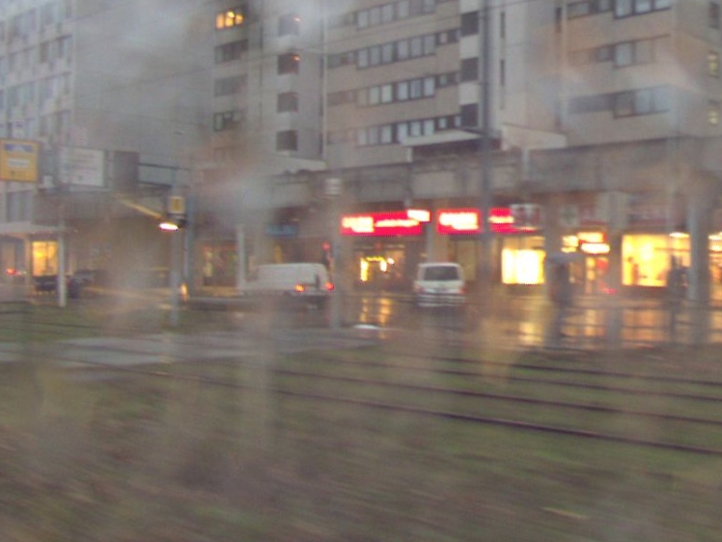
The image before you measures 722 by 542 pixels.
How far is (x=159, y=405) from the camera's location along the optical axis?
37.8 ft

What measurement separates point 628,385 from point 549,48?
46.0 m

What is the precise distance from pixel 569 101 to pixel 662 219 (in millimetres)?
18762

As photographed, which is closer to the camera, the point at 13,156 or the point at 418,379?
the point at 418,379

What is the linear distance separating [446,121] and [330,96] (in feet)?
39.4

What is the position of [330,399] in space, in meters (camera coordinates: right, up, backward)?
(-0.34, -1.53, -12.01)

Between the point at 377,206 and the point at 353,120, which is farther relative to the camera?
the point at 353,120

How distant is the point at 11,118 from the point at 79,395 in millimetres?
36888

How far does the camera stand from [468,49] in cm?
5780

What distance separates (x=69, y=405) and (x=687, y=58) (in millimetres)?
46537

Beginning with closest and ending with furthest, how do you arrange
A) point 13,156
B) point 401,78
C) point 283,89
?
1. point 13,156
2. point 401,78
3. point 283,89

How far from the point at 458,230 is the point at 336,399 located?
34.8 meters

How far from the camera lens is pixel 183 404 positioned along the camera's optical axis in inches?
456

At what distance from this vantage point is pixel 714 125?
53618 mm

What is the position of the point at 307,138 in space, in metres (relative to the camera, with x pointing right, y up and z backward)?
(-3.81, 9.56, -71.88)

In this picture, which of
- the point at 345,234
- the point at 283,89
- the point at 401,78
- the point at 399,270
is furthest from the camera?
the point at 283,89

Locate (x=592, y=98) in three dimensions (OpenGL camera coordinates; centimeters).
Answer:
(1328, 966, -5401)

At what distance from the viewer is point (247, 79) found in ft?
244

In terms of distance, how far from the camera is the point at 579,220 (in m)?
41.2

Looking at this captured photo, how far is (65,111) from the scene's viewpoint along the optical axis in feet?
154

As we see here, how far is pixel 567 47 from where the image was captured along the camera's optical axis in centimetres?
5536

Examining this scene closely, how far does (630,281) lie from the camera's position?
46.2 metres

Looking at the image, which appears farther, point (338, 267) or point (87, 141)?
point (338, 267)
